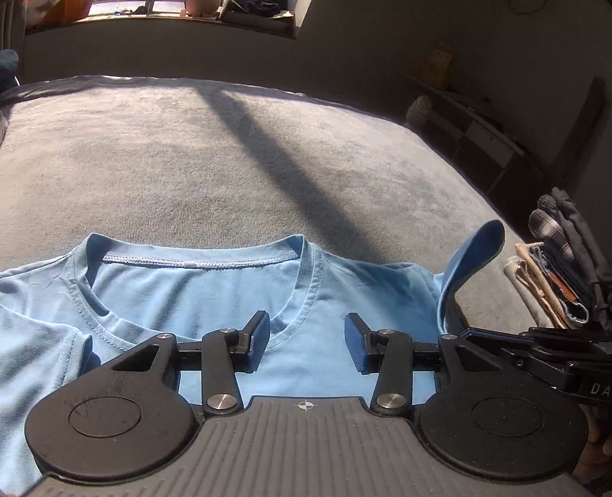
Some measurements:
the depth at the grey bed cover at 191,161?
A: 0.33 metres
B: 0.65 metres
A: 0.33 metres

What is the distance between the camera and the light blue T-shirt at 199,291?
A: 0.15 metres
B: 0.31 metres
C: 0.44 metres
D: 0.22 metres
D: 0.22 metres

The surface at 231,146 is how far from the wall shelf at 467,115?
A: 4.59 metres
B: 1.95 metres
C: 2.99 metres
D: 1.27 metres
D: 1.27 metres

Tell me how far into the scene the wall shelf at 467,115 sits, measured from the camera.
A: 1.65 metres
B: 1.13 metres
C: 2.41 metres
D: 3.52 metres
B: 1.13 metres

What distance separates the surface at 447,109 from the camera?
A: 1.22 metres
B: 4.73 metres
C: 2.40 metres
D: 9.31 metres
A: 1.22 metres

What's the depth of the surface at 231,146 in this frame?
A: 0.39 metres
B: 0.24 metres
A: 0.39 metres

Guess how far the surface at 400,43 is from the lens.
A: 1.16 metres
B: 4.62 metres
C: 2.31 metres
D: 0.58 metres
A: 1.16 metres

What's the 3D distance the light blue T-shirt at 199,291 to the grey bed cover at 191,161?
A: 0.29 metres
B: 0.20 metres
C: 0.58 metres
D: 0.41 metres
B: 0.20 metres

